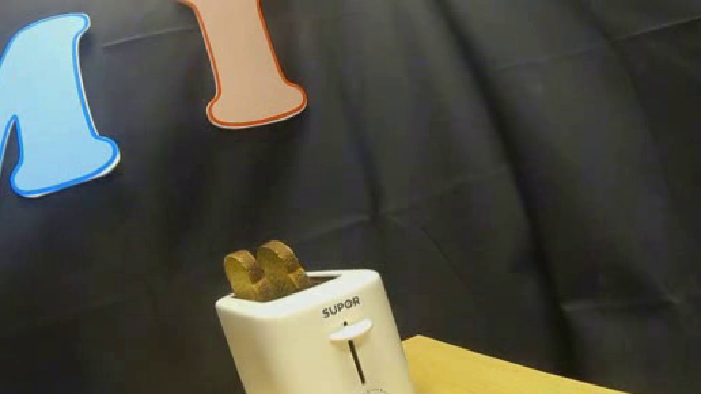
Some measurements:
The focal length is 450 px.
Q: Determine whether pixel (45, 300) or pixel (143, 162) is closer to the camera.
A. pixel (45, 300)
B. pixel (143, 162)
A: A. pixel (45, 300)
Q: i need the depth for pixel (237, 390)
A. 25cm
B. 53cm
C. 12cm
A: B. 53cm
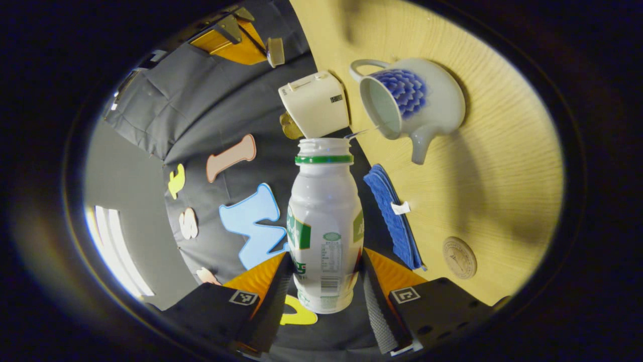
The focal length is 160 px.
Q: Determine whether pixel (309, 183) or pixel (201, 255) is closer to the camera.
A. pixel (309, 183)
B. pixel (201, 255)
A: A. pixel (309, 183)
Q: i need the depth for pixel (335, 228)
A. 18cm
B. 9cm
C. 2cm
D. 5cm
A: B. 9cm
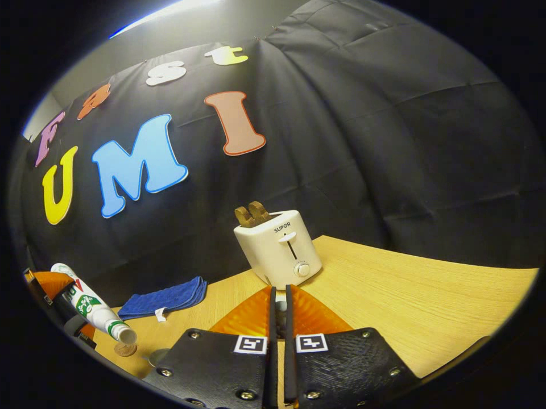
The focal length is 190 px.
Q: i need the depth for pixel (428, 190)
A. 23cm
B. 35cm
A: B. 35cm
